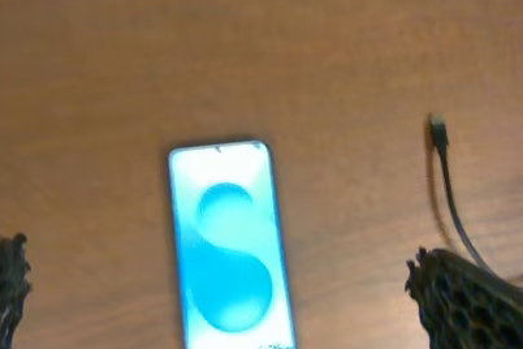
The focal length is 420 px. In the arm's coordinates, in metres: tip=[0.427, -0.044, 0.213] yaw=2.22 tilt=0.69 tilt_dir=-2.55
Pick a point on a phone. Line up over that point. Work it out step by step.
Phone: pixel (228, 245)
Spot straight below the gripper: (211, 234)
Error right in the picture ≈ 0.012 m
Error up in the picture ≈ -0.007 m
Picture right, in the arm's axes = (cos(yaw), sin(yaw)) = (cos(2.22), sin(2.22)) = (-0.605, 0.797)
Picture up, in the arm's axes = (-sin(yaw), cos(yaw)) = (-0.797, -0.605)
Move = error right · picture right + error up · picture up = 0.012 · (-0.605, 0.797) + (-0.007) · (-0.797, -0.605) = (-0.002, 0.014) m
New position = tip + move = (0.427, -0.044) + (-0.002, 0.014) = (0.425, -0.030) m
Length of the move = √((-0.002)² + 0.014²) = 0.014 m
Lined up already (within 0.02 m)? 0.014 < 0.02, so yes
